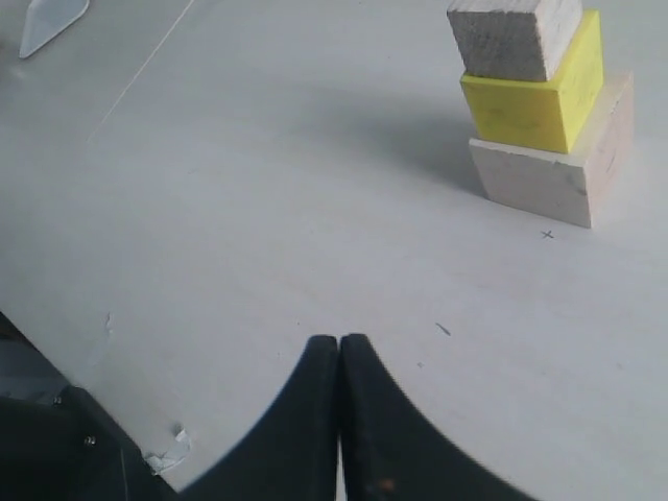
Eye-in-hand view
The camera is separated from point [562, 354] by 13.8 inches.
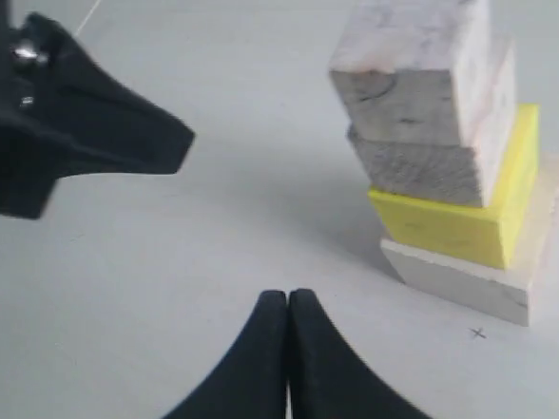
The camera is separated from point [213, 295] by 16.3 inches.
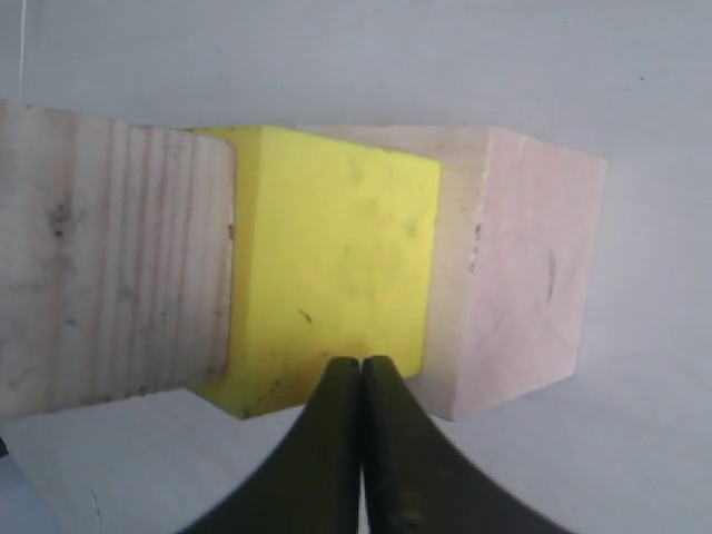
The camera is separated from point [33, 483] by 25.1 inches.
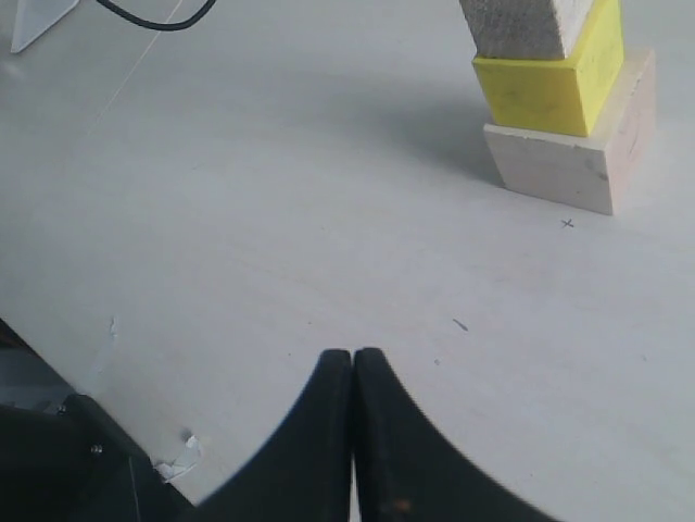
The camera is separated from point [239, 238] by 21.5 inches.
